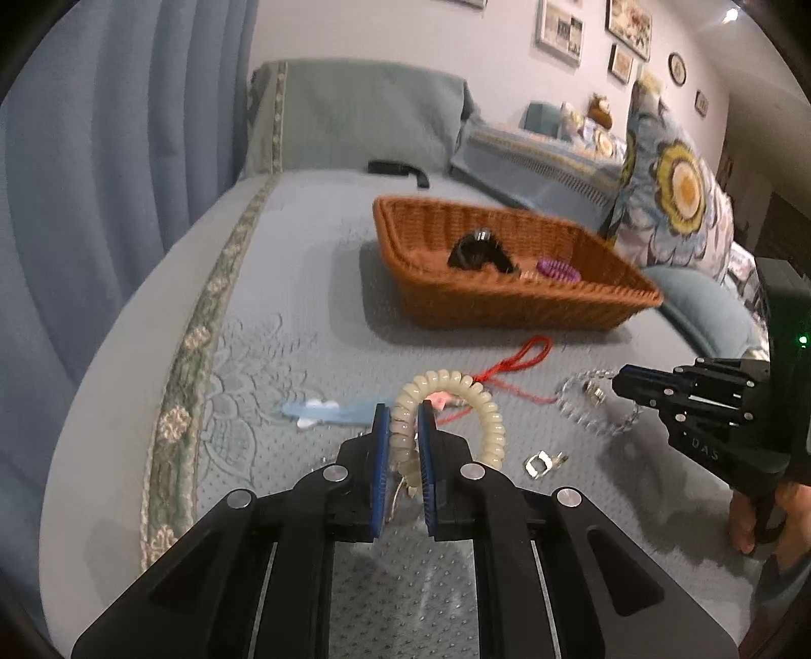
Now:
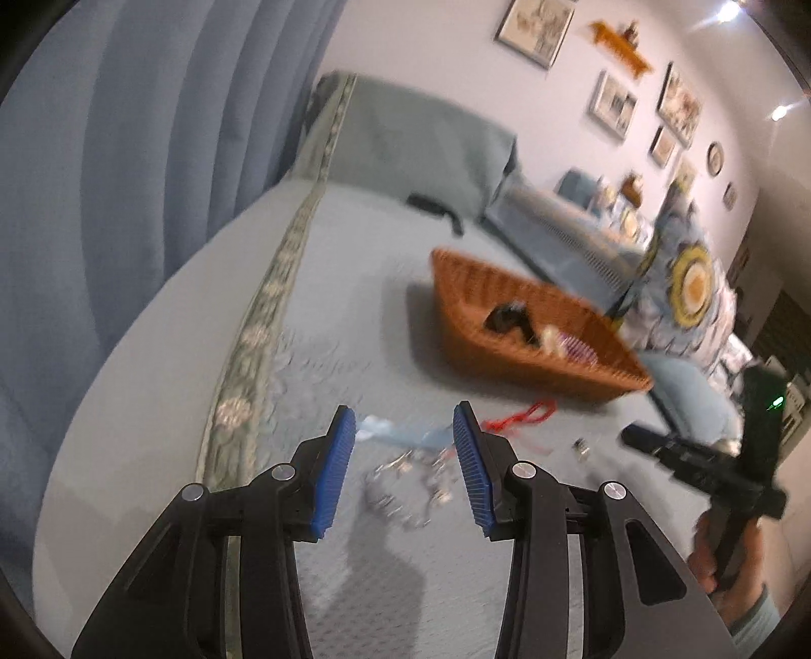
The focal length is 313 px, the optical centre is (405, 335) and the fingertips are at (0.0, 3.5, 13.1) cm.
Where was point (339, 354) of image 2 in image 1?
[282, 334]
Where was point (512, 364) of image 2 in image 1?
[487, 302]
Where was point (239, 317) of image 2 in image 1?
[182, 323]
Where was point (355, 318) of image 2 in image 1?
[301, 292]
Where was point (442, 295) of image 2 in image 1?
[392, 243]
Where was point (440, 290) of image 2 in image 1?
[389, 239]
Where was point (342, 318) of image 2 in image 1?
[287, 296]
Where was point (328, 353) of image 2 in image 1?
[270, 336]
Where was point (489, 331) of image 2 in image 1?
[456, 271]
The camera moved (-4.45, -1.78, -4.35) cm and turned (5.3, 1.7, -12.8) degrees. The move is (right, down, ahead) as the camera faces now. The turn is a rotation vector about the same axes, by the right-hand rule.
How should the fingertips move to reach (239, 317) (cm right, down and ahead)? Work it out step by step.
Match in image 1: (182, 323)
Lens distortion: too large to triangulate
Depth ~ 26.9 cm
Right of the camera ~ -15.9 cm
Down from the camera ~ -1.7 cm
From the fingertips = (right, down, depth) - fingertips = (-15.9, -1.7, 26.9) - (0.0, 3.5, 13.1) = (-15.9, -5.2, 13.8) cm
Between the fingers? no
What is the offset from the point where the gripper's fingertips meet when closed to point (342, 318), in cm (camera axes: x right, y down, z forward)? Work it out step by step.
Match in image 1: (287, 296)
Lens distortion: too large to triangulate
Depth ~ 31.3 cm
Right of the camera = (x - centre x) * depth / focal length = (342 - 405) * 31.3 / 313 = -6.3 cm
Down from the camera = (y - centre y) * depth / focal length = (318 - 335) * 31.3 / 313 = -1.7 cm
From the fingertips = (right, down, depth) - fingertips = (-6.3, -1.7, 31.3) - (0.0, 3.5, 13.1) = (-6.3, -5.2, 18.2) cm
Between the fingers? no
